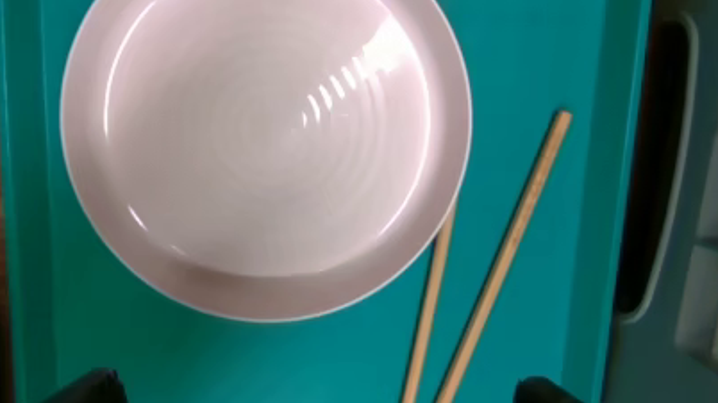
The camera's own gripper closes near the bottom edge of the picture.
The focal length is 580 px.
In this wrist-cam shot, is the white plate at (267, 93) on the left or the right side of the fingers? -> left
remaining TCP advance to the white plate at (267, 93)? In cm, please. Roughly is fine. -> about 20cm
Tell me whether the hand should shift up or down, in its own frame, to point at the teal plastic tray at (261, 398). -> down
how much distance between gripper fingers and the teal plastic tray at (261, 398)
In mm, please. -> about 229mm
